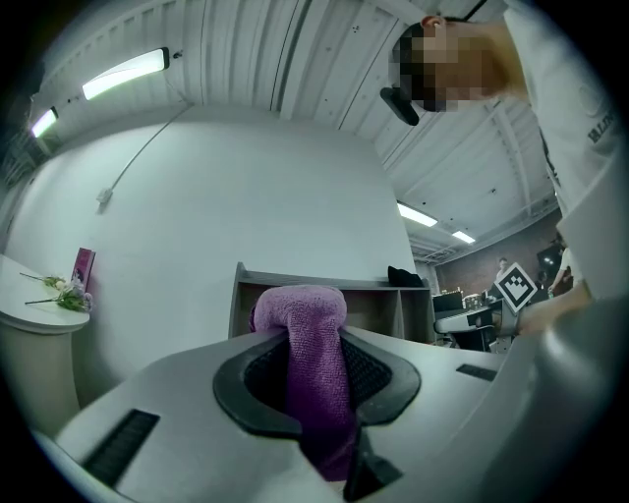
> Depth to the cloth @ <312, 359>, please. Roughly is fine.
4 inches.
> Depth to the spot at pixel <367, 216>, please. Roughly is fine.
34 inches.
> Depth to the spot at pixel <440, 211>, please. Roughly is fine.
86 inches.
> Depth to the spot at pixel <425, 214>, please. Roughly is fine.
73 inches.
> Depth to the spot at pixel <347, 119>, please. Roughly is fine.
46 inches.
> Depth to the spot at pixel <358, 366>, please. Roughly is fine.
3 inches.
